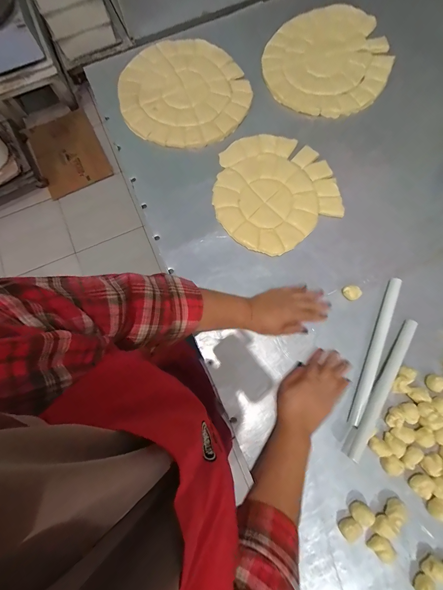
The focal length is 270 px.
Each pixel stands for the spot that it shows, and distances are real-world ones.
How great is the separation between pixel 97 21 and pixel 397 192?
7.249ft

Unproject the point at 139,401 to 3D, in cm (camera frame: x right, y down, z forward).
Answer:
(-7.3, 9.4, 24.0)

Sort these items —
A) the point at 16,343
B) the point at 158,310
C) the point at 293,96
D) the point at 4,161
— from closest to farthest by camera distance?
the point at 16,343, the point at 158,310, the point at 293,96, the point at 4,161

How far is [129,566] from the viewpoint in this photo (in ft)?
0.519

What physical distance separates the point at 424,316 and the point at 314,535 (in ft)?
1.397

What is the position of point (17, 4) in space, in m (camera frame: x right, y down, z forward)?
(-1.106, -1.579, 1.466)

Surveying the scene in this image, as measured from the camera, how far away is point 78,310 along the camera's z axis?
26.5 cm

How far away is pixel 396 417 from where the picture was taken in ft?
1.506

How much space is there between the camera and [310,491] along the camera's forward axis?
0.446 m

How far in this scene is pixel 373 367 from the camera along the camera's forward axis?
1.584 ft

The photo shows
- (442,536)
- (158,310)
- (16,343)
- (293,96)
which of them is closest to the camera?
(16,343)

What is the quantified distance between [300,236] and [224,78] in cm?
46.6

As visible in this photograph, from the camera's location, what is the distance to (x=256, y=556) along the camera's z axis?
0.318m

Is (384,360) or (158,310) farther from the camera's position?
(384,360)

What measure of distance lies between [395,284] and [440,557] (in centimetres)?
44.0

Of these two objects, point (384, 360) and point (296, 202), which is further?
point (296, 202)

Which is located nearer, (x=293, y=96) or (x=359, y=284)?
(x=359, y=284)

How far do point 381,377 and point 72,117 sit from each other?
218.3cm

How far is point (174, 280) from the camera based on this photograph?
402mm

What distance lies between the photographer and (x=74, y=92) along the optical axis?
6.789 feet

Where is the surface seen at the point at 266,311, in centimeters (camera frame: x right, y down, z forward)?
(8.0, 2.9, 47.9)

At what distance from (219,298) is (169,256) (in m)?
0.171

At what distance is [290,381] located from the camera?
0.475m
